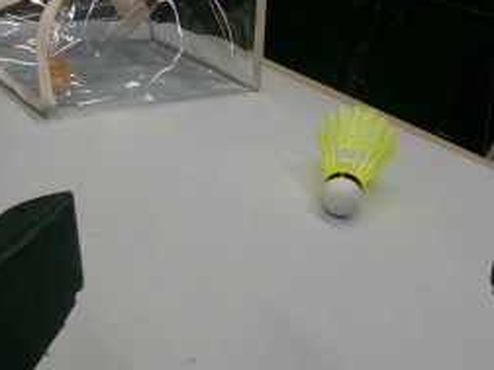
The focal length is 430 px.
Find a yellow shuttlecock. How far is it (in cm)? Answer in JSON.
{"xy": [355, 134], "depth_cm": 31.8}
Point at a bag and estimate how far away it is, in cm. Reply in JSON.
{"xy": [134, 28], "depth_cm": 45.5}
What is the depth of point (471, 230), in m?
0.324
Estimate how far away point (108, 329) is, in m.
0.186
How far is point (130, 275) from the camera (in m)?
0.217
